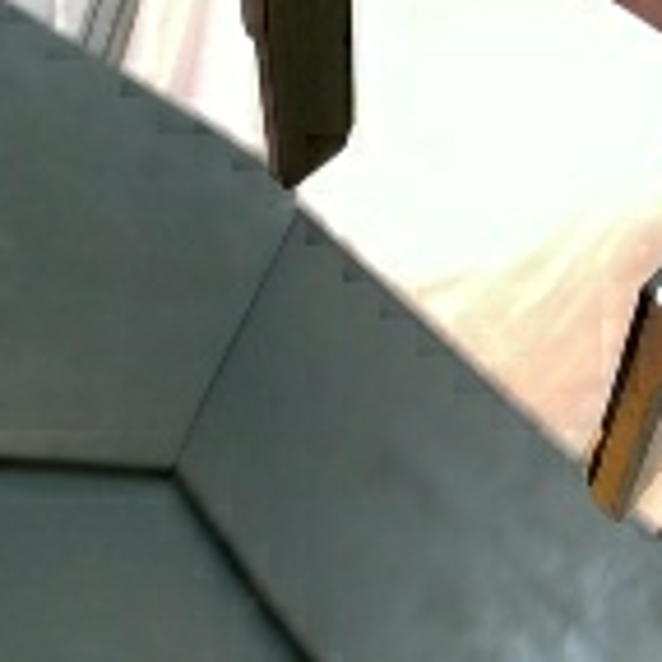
How far from the camera would you say the spot at pixel (x=25, y=67) is? 463mm.
How far from the camera would you say the spot at pixel (x=488, y=414) is? 498mm.
How far from the camera would you say the spot at pixel (x=469, y=395) is? 508mm.
How far from the camera would you say the spot at pixel (x=57, y=534) is? 398mm.
How far from the camera would you say the spot at pixel (x=395, y=159) is? 690mm.
How far from the camera would you say the spot at pixel (x=187, y=622) is? 398mm.
What's the distance to the spot at pixel (x=118, y=567) from the camera position? 404mm.
The spot at pixel (x=187, y=622) from the spot at pixel (x=118, y=567), distance? 45mm.
